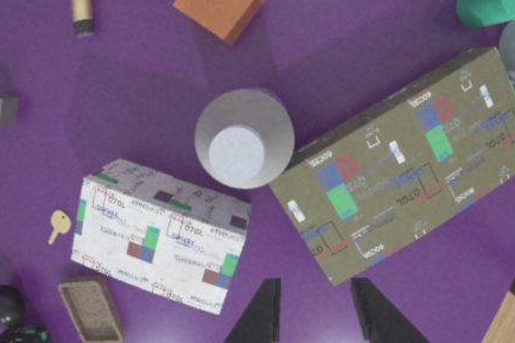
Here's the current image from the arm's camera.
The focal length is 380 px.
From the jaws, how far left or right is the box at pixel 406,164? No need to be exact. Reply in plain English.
My estimate is 94 millimetres to the right.

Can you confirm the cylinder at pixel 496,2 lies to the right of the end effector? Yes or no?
Yes

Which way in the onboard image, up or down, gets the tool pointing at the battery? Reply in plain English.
Looks like up.

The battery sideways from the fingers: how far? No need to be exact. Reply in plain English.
I'd say 217 millimetres to the left.

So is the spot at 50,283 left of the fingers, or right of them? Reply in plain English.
My answer: left.

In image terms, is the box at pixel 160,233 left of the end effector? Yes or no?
Yes

